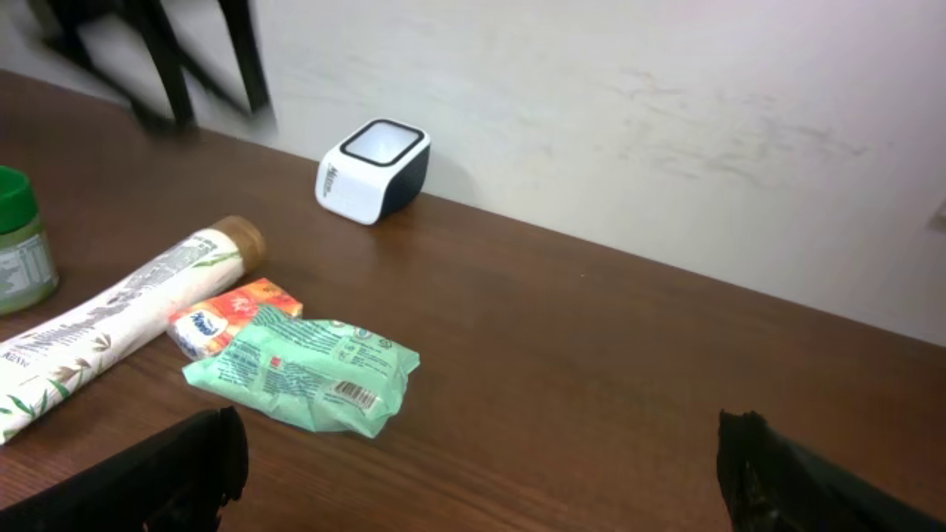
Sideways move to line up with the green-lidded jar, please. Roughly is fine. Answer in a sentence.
The left/right gap between the gripper fingers and the green-lidded jar measures 298 millimetres to the left.
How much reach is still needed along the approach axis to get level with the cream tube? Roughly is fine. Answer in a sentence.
Only counting the approach direction, the cream tube is forward of the fingertip plane by 154 millimetres.
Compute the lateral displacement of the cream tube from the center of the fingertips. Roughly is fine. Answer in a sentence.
The side offset from the fingertips to the cream tube works out to 232 millimetres to the left.
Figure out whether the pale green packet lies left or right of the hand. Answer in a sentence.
Measured against the claw, the pale green packet lies left.
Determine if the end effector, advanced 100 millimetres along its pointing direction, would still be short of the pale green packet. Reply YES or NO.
YES
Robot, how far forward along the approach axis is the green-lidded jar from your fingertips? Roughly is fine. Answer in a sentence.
The remaining forward travel before the fingers are even with the green-lidded jar is 215 millimetres.
